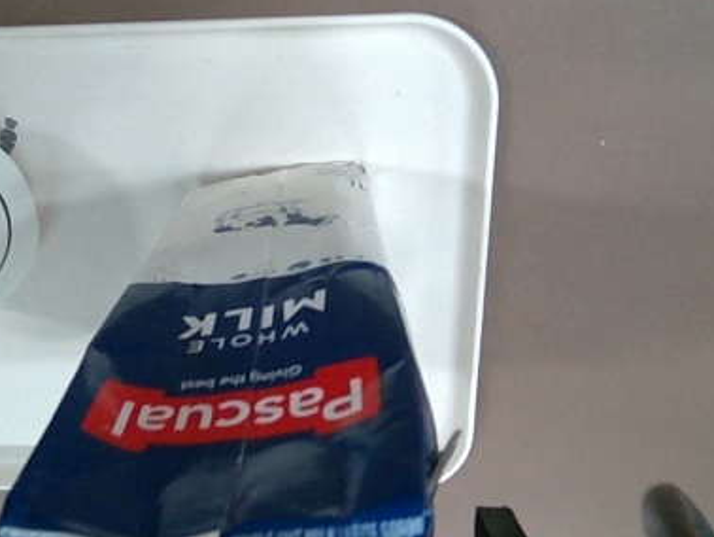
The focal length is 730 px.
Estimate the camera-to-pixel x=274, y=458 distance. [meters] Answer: 0.121
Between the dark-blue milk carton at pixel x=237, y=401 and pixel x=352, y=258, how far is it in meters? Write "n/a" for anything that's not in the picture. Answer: 0.066
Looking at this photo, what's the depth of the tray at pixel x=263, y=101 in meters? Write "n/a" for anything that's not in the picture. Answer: 0.278
